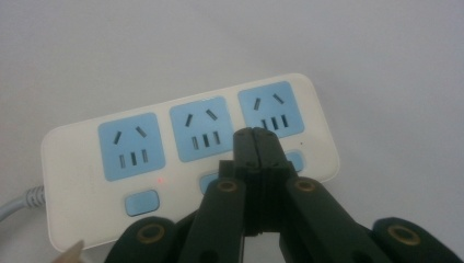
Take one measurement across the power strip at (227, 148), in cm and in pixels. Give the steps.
Real size ≈ 16.3 cm
Edges: (46, 194), (326, 124)
Apparent size = √((326 − 46)² + (194 − 124)²) = 289 px
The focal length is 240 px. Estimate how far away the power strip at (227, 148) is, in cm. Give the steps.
Depth = focal length × real size / apparent size = 240 × 16.3 / 289 = 13.5 cm
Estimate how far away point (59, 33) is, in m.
0.179
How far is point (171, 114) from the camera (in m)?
0.140
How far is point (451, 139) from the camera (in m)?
0.178
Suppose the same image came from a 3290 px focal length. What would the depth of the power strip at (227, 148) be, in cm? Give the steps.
Depth = focal length × real size / apparent size = 3290 × 16.3 / 289 = 185.6 cm
